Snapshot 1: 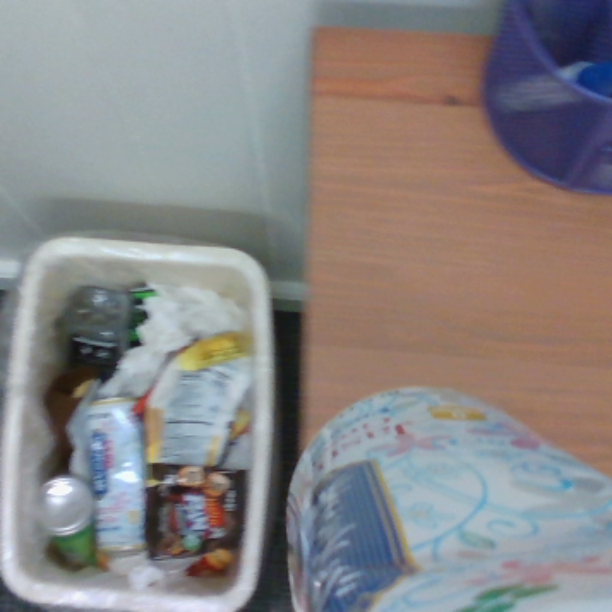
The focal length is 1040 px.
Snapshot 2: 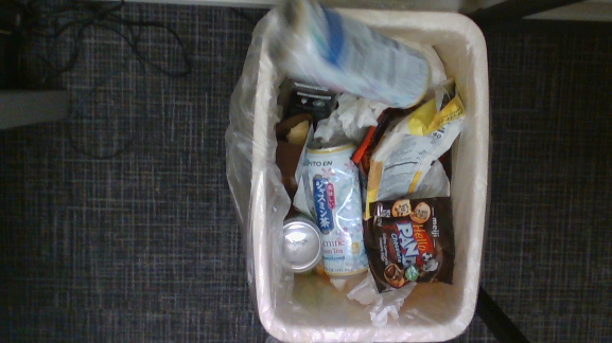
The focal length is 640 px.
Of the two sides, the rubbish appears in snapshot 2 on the right.
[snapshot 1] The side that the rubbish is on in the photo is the left.
